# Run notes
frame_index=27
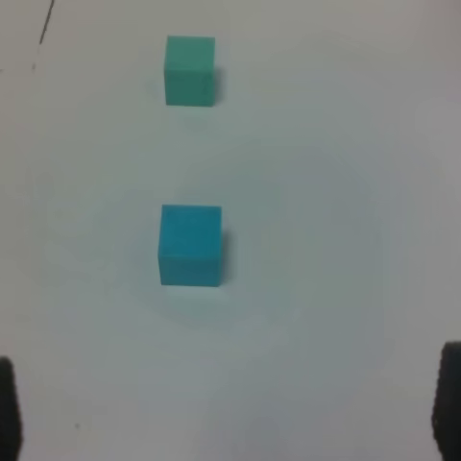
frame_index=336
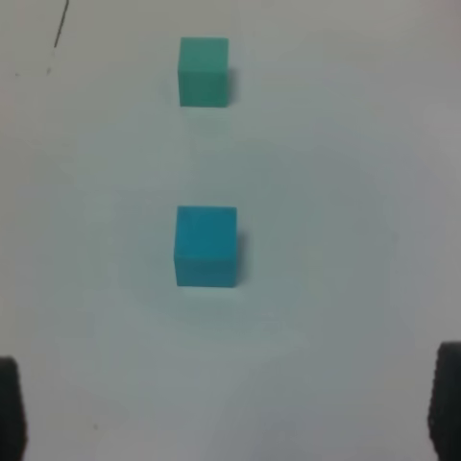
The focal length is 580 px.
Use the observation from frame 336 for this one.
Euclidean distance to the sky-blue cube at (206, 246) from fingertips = 256 mm
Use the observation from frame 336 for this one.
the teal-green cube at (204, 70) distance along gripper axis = 389 mm
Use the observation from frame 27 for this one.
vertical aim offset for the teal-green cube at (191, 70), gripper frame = up: 11 mm
